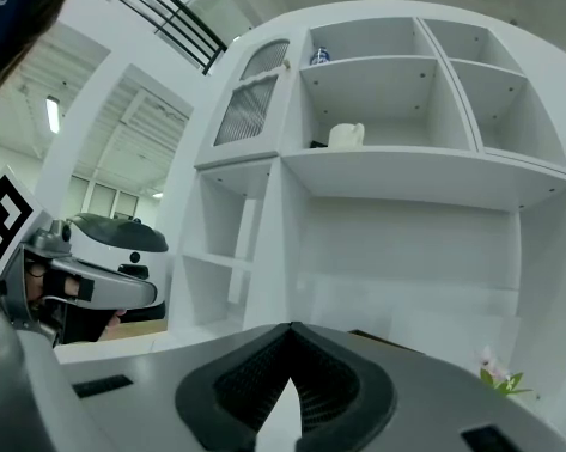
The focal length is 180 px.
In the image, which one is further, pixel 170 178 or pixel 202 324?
pixel 170 178

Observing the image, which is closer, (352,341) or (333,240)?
(352,341)

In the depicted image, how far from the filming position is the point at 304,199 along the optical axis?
1.788ft

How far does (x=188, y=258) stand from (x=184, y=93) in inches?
73.24

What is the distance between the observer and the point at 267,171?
449 mm

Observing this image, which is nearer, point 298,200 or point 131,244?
point 298,200

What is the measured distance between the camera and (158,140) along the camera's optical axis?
244.7cm

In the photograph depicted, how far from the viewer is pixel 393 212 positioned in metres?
0.504

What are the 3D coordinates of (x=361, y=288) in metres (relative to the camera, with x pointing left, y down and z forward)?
(-0.237, 0.188, 0.497)

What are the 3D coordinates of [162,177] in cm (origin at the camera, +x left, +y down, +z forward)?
(287.1, -116.9, 382.9)

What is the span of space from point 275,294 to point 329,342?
35.4 cm

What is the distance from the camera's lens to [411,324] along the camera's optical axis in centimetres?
40.3

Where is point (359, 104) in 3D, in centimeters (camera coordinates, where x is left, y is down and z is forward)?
(-25.7, -41.9, 52.8)

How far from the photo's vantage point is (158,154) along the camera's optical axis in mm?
2865

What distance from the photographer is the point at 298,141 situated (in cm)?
48.1

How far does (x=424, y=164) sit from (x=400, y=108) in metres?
0.353

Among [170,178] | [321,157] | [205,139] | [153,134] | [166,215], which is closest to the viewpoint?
[321,157]

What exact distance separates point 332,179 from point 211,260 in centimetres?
37.0

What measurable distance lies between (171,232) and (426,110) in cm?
151.8

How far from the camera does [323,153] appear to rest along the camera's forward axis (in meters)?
0.356

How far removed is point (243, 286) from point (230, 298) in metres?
0.080

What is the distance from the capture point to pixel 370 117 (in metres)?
0.571

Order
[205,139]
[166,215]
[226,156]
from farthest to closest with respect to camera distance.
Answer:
[166,215] → [205,139] → [226,156]
